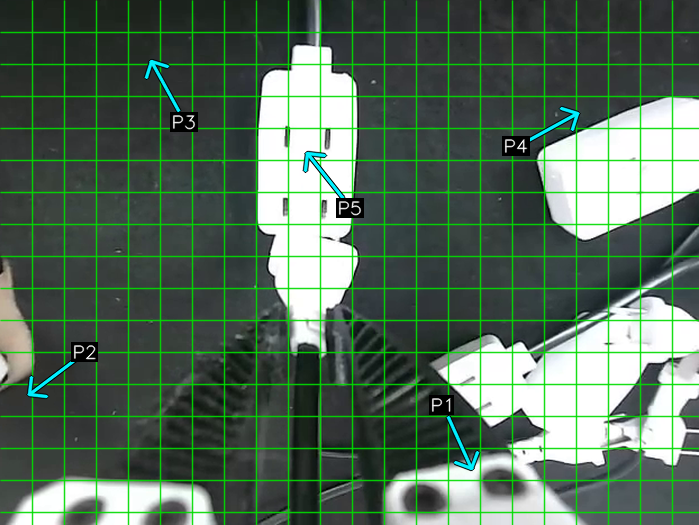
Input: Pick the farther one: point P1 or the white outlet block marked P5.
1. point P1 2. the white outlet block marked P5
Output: 2
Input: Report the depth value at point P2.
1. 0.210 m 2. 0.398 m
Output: 1
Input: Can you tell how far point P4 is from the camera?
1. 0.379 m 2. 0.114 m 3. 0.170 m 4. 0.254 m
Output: 3
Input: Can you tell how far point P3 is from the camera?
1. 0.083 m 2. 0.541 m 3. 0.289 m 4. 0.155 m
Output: 4
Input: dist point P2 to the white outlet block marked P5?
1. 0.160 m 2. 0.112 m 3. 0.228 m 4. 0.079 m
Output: 1
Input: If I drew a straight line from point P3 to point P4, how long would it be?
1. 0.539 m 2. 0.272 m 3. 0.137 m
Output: 3
